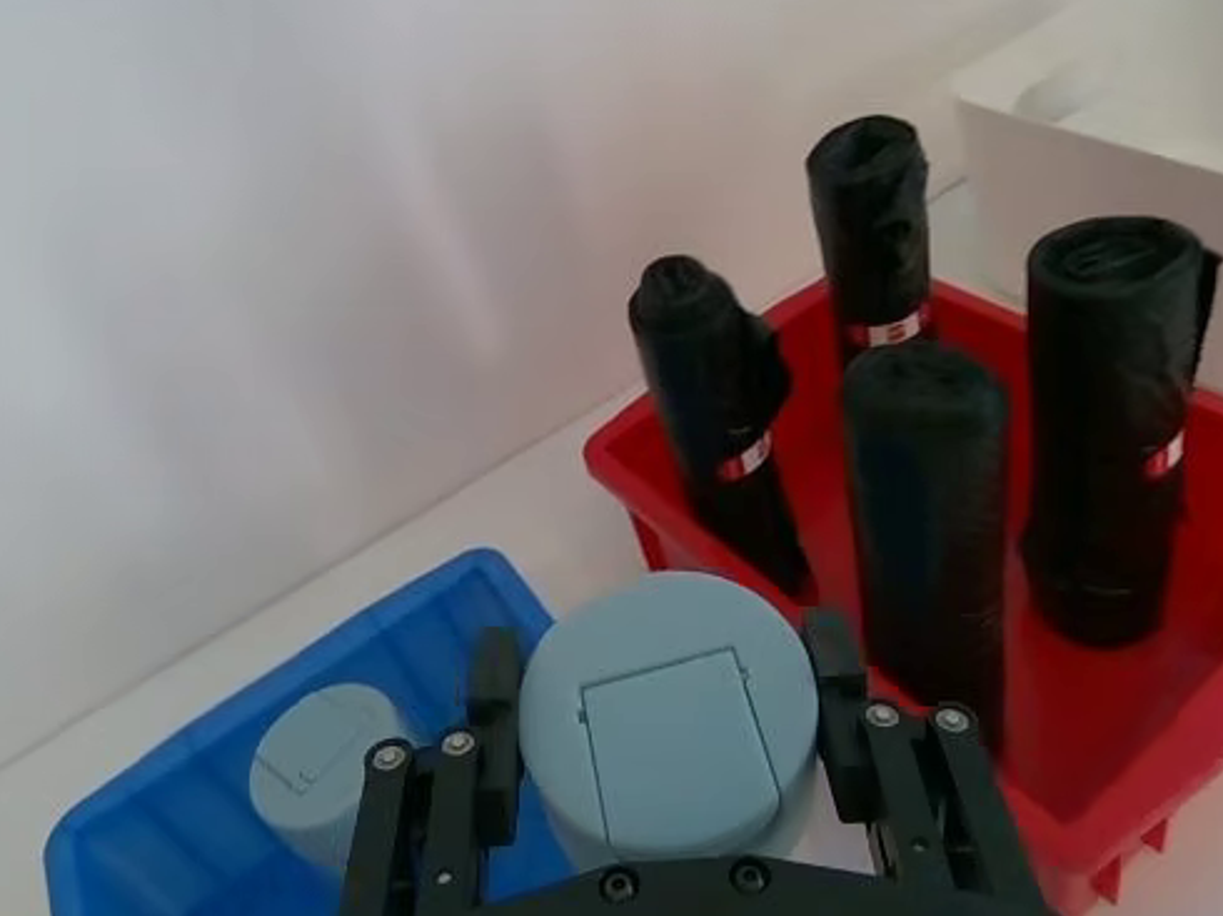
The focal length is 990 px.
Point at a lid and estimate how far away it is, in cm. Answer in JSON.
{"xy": [670, 717], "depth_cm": 16.1}
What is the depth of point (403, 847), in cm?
14.4
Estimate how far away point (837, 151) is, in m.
0.367
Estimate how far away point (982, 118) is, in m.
0.470
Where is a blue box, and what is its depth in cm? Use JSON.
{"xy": [133, 859], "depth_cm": 33.6}
